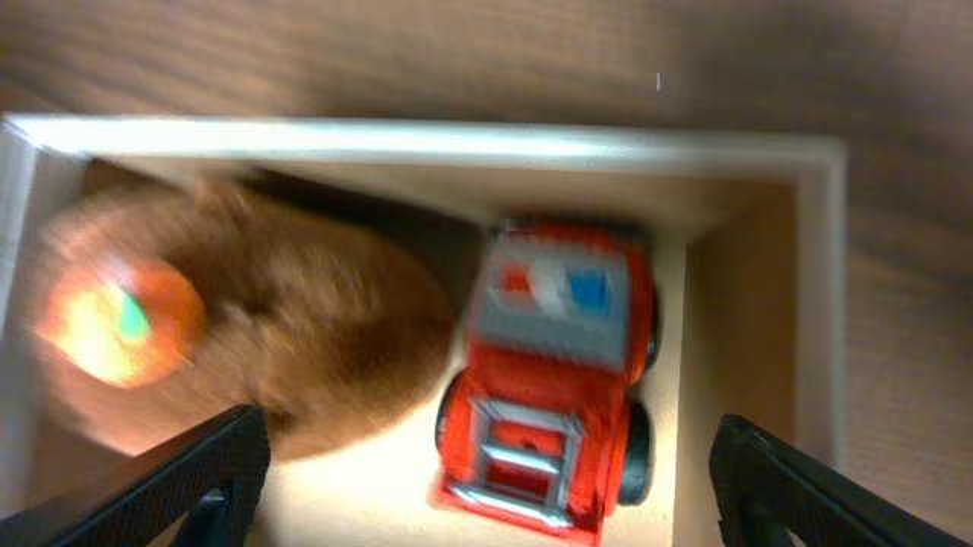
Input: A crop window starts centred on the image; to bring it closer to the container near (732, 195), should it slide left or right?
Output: Right
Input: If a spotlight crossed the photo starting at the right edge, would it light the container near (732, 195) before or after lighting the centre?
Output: Before
